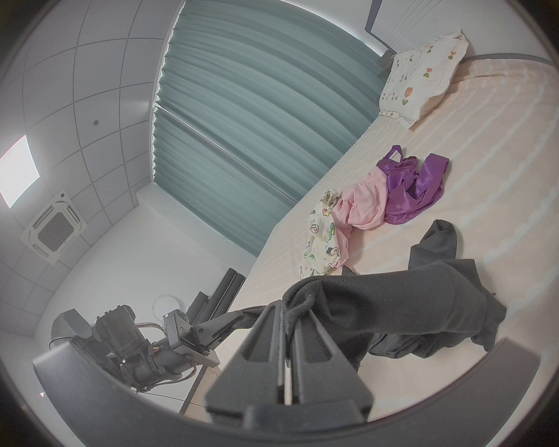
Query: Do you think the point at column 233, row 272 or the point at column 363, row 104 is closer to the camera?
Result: point at column 363, row 104
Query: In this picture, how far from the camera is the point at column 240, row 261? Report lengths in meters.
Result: 2.87
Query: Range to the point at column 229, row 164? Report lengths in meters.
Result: 1.91
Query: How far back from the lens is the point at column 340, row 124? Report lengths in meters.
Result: 1.23
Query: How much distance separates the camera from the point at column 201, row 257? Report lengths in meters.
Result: 2.81
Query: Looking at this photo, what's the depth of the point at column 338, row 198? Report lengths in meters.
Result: 0.49
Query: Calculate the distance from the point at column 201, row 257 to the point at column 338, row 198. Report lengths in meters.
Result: 2.96
